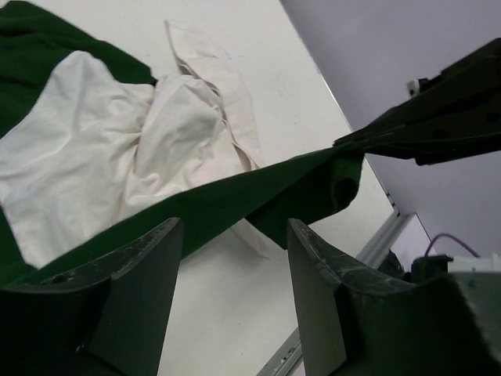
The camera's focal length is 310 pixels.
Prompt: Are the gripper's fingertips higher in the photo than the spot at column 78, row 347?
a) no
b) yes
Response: b

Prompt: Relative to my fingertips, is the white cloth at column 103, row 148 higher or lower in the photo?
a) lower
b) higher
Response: b

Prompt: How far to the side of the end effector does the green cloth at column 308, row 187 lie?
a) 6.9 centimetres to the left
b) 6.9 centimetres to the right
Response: b

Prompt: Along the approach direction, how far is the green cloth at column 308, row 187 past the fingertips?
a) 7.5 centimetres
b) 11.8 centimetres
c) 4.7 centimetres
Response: b

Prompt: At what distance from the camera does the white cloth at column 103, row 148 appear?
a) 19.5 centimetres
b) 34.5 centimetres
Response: b

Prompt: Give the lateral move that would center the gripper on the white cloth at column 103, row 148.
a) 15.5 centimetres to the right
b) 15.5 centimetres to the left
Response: b

